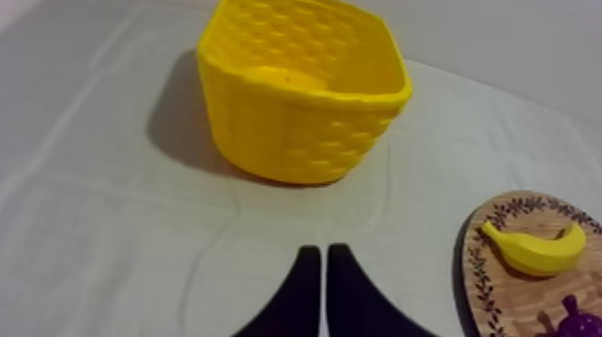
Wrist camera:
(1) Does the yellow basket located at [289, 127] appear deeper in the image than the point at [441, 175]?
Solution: no
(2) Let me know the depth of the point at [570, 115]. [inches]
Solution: The depth is 29.0 inches.
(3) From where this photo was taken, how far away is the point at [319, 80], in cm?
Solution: The depth is 54.0 centimeters.
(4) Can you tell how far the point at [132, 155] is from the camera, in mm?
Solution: That's 387 millimeters.
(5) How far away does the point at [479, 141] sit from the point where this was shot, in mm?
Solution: 565 millimeters or so.
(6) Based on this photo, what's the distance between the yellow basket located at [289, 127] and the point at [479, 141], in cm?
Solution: The distance is about 34.3 centimeters.
